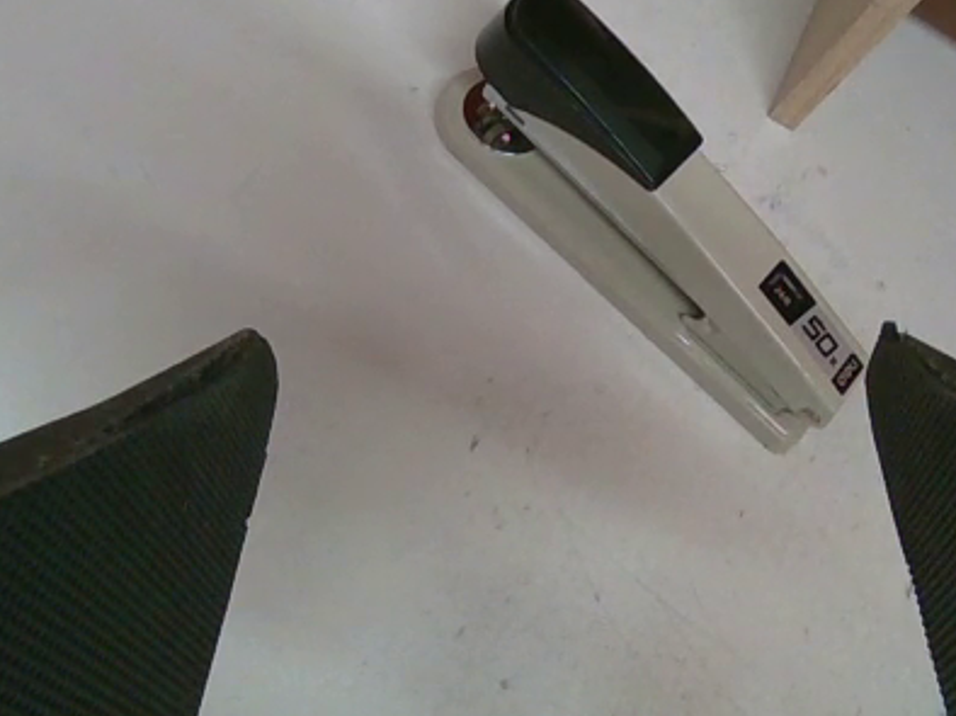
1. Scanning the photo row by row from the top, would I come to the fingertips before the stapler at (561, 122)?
No.
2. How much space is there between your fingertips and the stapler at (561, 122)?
12.0 centimetres.
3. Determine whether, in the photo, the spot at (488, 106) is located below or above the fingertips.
Above.
